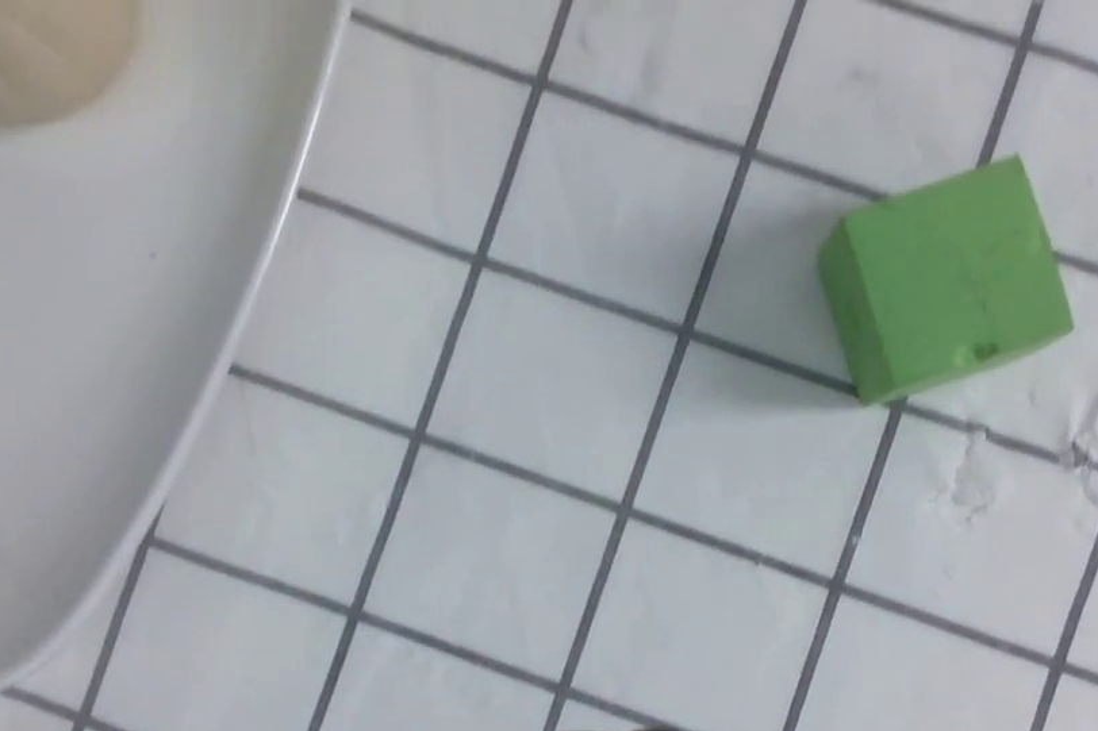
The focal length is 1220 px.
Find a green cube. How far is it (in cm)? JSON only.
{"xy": [943, 277], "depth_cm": 22.2}
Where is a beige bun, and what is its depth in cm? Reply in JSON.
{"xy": [10, 53], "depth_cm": 24.2}
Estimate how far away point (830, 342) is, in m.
0.257
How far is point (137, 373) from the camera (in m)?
0.263
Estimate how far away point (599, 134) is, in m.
0.263
